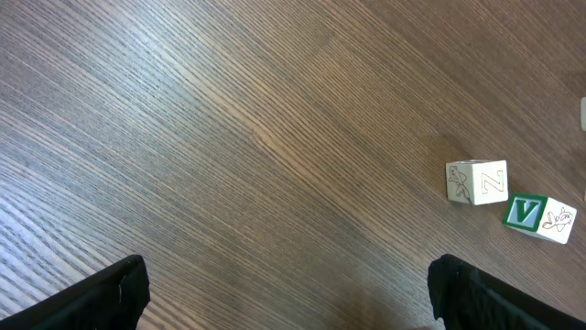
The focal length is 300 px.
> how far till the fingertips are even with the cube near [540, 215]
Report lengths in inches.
4.5 inches forward.
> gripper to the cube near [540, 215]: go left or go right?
Confirmed: right.
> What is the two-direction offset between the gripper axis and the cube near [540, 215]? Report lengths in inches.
You'd move 7.4 inches right and 2.4 inches down.
